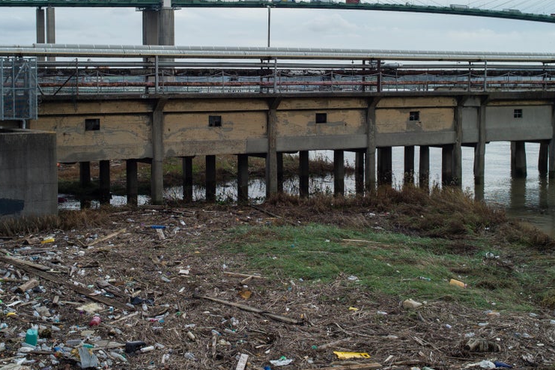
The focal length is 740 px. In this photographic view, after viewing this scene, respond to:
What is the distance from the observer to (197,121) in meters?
22.2

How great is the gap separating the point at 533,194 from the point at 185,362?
22342 millimetres

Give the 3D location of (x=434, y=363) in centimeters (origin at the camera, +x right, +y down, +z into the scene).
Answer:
(176, 199, 844)

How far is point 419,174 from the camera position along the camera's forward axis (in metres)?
27.8

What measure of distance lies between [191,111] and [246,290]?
1158 centimetres

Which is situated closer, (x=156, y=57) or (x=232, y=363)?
(x=232, y=363)

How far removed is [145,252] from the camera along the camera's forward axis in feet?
44.5

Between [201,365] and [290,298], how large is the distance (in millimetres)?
2709

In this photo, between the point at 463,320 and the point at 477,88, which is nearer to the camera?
the point at 463,320

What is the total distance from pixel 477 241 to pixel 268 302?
7.47 metres

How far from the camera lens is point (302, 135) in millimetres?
24208

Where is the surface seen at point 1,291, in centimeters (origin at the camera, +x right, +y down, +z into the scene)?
(-397, 153, 1065)

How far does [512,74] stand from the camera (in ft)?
111

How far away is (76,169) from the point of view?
3381cm

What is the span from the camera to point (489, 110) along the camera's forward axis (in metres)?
28.6

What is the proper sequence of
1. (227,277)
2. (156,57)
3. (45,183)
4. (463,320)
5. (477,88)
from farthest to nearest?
(477,88)
(156,57)
(45,183)
(227,277)
(463,320)

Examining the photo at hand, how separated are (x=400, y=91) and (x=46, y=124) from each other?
12.4 meters

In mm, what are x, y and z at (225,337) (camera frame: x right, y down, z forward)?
(-639, 1872, 9226)

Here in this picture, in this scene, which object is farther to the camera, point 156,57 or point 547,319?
point 156,57

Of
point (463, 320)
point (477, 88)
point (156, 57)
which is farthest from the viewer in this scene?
point (477, 88)

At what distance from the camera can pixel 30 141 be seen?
15.4 meters

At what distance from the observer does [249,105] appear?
22.9m

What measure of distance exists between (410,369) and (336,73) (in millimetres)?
20605
